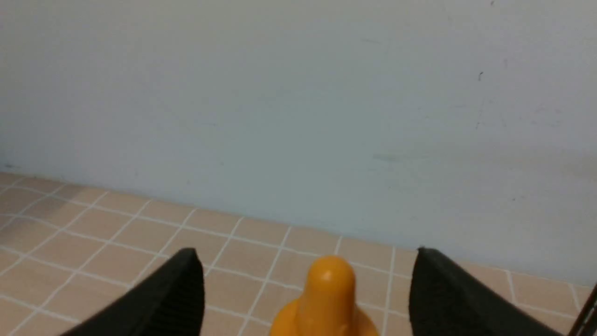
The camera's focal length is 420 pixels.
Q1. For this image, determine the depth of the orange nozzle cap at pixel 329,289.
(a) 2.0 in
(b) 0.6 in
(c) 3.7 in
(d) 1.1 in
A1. c

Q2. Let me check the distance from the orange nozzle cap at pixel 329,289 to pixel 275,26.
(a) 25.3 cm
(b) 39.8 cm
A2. a

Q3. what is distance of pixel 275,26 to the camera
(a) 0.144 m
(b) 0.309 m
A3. b

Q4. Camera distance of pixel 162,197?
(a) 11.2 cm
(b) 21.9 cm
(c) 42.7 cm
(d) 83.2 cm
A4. c

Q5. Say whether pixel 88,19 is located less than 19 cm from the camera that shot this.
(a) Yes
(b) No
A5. b

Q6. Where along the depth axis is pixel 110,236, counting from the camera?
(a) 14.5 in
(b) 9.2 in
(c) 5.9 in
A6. a

